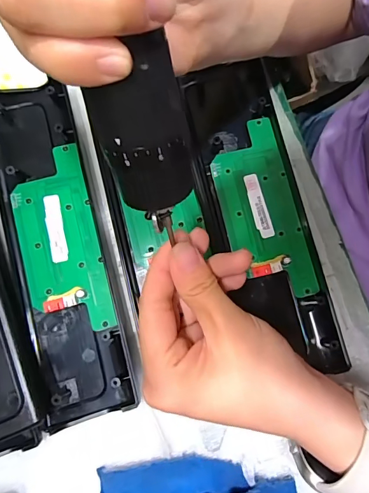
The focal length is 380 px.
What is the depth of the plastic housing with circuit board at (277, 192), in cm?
28.7
